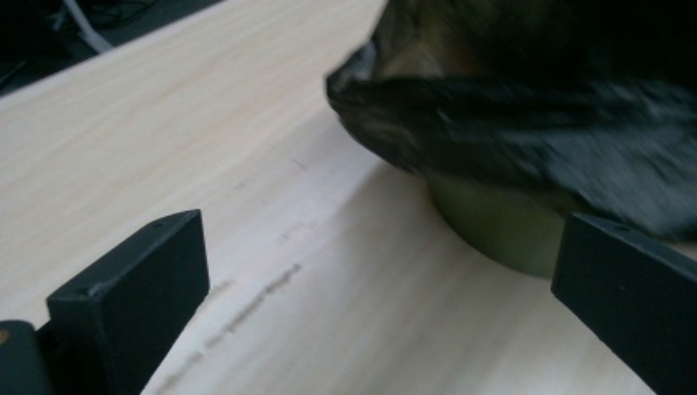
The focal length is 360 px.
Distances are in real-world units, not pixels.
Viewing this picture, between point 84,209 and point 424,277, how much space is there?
24.8 cm

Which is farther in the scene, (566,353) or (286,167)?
(286,167)

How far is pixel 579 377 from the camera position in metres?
0.19

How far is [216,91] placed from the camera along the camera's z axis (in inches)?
13.33

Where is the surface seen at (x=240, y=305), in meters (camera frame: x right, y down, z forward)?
(-0.064, 0.066, 0.214)

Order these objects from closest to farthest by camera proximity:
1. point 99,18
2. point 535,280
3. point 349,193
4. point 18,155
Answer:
1. point 535,280
2. point 349,193
3. point 18,155
4. point 99,18

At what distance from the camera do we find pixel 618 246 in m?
0.07

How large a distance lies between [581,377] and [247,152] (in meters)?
0.27

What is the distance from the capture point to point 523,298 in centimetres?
21.4

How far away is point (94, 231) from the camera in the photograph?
0.25 meters

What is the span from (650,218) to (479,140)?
59 mm

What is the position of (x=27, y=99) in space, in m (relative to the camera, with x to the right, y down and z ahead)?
(-0.305, -0.093, 0.337)

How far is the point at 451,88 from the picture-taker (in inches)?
5.59

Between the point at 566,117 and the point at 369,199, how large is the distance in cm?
14.8

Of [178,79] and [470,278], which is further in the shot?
[178,79]

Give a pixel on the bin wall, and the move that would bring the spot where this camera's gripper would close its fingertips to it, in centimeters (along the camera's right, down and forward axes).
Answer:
(502,229), offset (7.8, 1.2, 9.0)

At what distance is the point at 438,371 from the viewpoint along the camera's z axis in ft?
0.63

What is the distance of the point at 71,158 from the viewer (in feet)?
0.95
